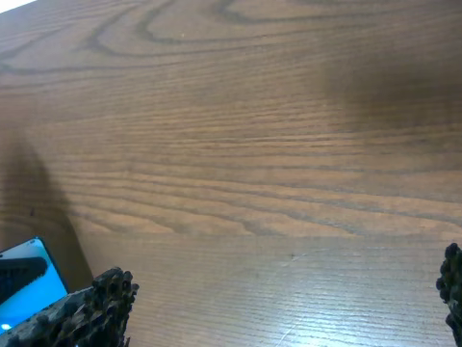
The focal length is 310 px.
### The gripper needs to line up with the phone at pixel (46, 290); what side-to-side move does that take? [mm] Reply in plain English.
That's 238 mm left.

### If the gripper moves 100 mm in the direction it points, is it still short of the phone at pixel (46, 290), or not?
yes

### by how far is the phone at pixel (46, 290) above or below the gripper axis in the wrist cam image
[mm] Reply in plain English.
Roughly 175 mm down.

